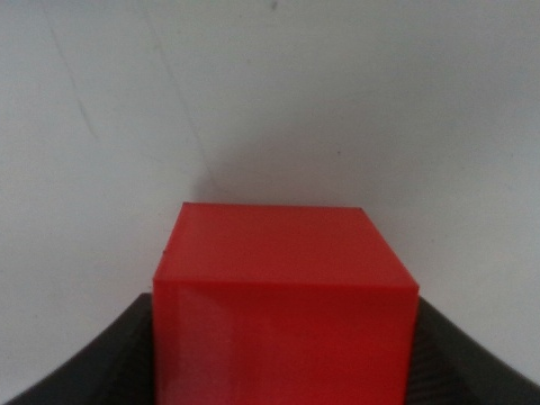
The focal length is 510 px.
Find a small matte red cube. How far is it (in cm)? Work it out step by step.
Location: (287, 288)
Edge pixels: (153, 304), (416, 304)
Apparent size = 416 - 153 = 263 px
True size ~ 4.9 cm
Distance from the camera = focal length * true size / apparent size = 510 * 4.9 / 263 = 9.5 cm
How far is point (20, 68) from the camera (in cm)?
12.5
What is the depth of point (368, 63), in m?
0.13
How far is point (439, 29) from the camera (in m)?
0.13
